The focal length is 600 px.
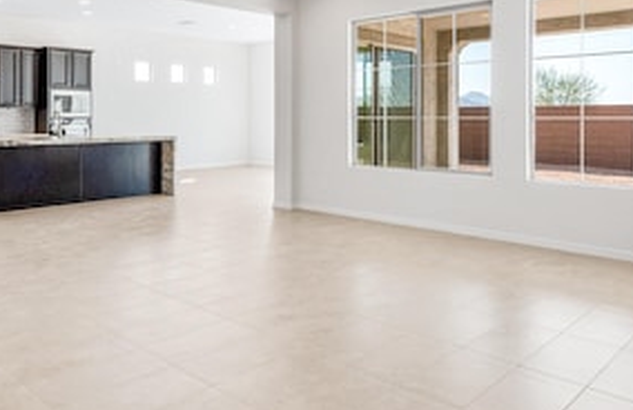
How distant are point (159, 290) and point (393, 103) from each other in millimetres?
3767

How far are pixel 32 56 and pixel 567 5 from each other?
891cm

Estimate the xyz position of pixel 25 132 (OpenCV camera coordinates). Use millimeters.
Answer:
(-5411, -1359, 10646)

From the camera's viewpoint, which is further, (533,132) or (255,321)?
(533,132)

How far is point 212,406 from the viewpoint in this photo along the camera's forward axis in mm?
2617

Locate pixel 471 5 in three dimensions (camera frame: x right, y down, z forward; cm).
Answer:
(155, -203, 593)

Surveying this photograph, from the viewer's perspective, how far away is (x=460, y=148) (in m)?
6.35

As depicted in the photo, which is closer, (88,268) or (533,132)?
(88,268)

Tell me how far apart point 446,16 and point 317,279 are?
132 inches

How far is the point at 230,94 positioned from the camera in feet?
45.9

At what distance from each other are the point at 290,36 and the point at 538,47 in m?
3.10

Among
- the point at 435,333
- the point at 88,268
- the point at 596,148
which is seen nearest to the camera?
the point at 435,333

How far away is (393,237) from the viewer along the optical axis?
6096 millimetres

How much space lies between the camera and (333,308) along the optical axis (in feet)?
12.8

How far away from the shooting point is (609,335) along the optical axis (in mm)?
3552

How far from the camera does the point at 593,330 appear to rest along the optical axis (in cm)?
361

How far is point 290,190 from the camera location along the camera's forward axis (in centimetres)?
774

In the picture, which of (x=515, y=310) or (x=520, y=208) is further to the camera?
(x=520, y=208)

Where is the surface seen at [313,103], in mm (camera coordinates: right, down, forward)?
(-58, -1295, 7389)

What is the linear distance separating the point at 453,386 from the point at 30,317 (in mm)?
2430

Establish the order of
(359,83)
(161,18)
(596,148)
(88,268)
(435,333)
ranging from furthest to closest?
(161,18)
(359,83)
(596,148)
(88,268)
(435,333)

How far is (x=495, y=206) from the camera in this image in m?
5.94

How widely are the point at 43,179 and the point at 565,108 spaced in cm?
617
